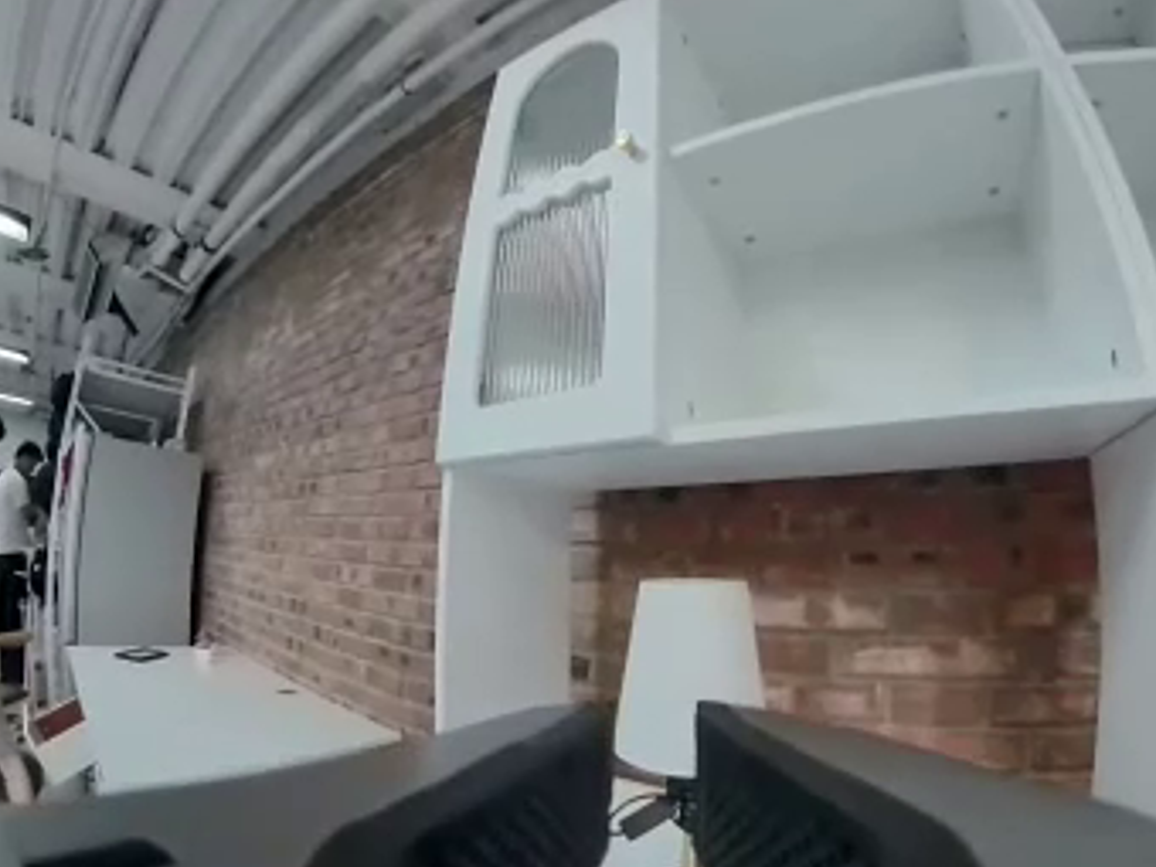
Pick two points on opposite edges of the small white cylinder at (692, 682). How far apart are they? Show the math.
Physical size: about 17.9 cm
Endpoints: (684, 772), (702, 579)
Size in pixels = sqrt((702 - 684)^2 + (772 - 579)^2) = 194 px
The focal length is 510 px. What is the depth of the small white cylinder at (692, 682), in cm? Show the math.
Distance from the camera = focal length * physical size / size in pixels = 510 * 17.9 / 194 = 47.1 cm
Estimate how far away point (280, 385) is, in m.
1.652
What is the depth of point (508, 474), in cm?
64.1
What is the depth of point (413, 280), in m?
1.294
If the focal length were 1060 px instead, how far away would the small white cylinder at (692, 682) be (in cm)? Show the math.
Distance from the camera = focal length * physical size / size in pixels = 1060 * 17.9 / 194 = 97.8 cm
